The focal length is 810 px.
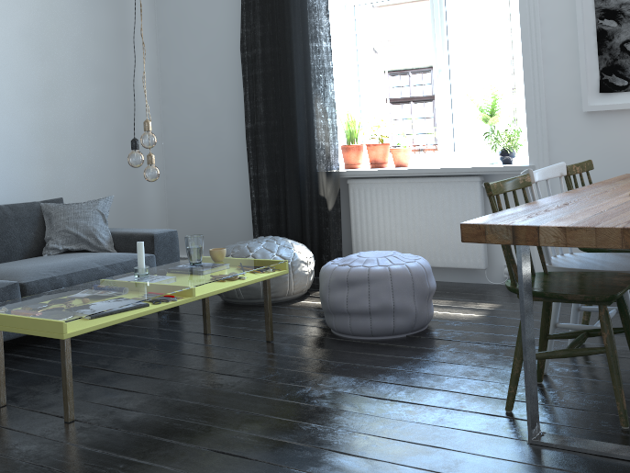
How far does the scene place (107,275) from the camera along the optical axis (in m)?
4.70

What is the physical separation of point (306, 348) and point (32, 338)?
1.63 metres

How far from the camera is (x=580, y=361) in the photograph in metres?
3.56

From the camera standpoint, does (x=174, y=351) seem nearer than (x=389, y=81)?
Yes

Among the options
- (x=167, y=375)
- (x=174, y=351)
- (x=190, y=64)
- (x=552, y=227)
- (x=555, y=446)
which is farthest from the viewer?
(x=190, y=64)

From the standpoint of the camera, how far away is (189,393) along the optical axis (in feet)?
11.3

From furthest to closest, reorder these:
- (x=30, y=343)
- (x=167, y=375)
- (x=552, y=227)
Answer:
(x=30, y=343), (x=167, y=375), (x=552, y=227)

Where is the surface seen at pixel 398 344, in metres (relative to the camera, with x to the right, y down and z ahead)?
(0.40, 0.51, 4.00)

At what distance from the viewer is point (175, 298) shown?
3.57 m

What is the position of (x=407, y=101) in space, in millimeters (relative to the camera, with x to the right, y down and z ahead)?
(685, -991, 5890)

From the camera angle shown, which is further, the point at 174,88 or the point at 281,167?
the point at 174,88

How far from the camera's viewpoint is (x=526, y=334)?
267 cm

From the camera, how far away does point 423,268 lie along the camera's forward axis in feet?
13.7

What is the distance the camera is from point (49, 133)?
5.74 metres

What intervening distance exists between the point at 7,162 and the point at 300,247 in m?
2.08

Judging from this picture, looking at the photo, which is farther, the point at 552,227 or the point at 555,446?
the point at 555,446

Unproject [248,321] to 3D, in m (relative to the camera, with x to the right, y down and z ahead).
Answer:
(-0.38, 0.47, 4.69)

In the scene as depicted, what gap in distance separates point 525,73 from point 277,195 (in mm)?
2006

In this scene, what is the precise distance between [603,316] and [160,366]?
6.66 ft

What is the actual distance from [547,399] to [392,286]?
3.70ft

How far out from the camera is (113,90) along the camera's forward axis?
620cm

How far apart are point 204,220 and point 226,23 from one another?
1580 mm

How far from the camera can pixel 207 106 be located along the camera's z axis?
6350 millimetres
